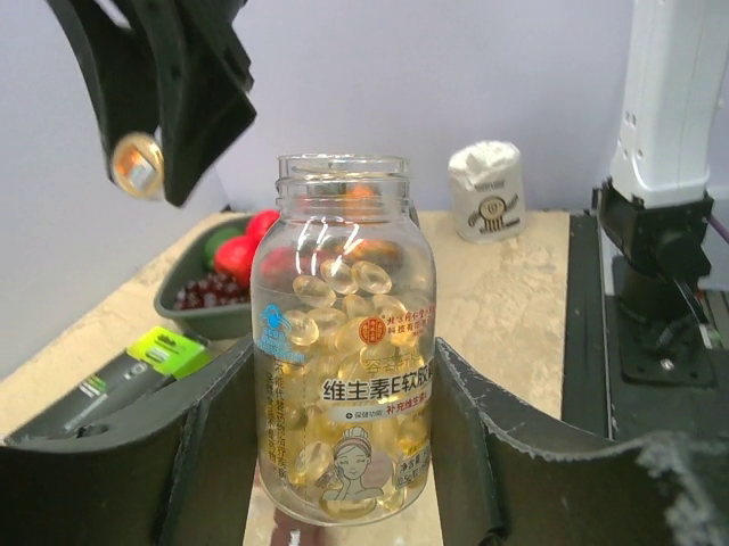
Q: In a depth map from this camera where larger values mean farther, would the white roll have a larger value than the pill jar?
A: yes
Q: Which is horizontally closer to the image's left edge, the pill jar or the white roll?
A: the pill jar
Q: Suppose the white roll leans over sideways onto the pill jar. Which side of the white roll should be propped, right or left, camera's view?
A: left
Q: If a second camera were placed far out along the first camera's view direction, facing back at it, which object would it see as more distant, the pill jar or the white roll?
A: the pill jar
